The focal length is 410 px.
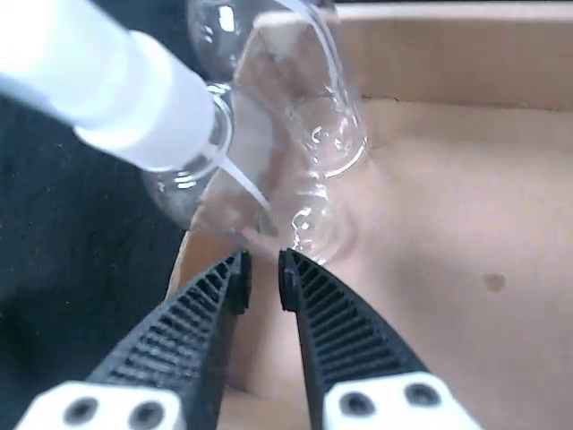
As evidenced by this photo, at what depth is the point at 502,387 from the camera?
0.464ft

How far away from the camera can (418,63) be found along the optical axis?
0.151 m

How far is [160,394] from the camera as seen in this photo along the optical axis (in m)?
0.077

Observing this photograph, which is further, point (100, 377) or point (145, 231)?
point (145, 231)

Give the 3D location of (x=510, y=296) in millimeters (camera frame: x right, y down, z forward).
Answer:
(82, 31, 147)

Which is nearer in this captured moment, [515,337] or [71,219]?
[515,337]

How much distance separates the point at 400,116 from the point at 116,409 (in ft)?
0.499

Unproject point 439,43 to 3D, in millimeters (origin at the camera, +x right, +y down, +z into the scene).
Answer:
(53, -56, 138)

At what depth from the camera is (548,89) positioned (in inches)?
5.71

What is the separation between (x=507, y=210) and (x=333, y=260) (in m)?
0.069

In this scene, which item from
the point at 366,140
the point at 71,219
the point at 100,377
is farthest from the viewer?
the point at 71,219

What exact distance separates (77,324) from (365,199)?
156 millimetres

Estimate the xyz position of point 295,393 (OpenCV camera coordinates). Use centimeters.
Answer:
(0.5, 7.4, 16.5)

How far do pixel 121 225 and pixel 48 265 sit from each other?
0.160ft

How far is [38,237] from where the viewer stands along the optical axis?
227 mm

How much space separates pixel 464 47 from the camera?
0.137m

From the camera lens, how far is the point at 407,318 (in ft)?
0.516

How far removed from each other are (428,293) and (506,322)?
0.090 feet

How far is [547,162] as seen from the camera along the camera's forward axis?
0.153 metres

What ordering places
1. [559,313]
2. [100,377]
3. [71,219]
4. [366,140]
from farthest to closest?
1. [71,219]
2. [366,140]
3. [559,313]
4. [100,377]

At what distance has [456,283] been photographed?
0.507 ft

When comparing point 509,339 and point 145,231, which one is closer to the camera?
point 509,339
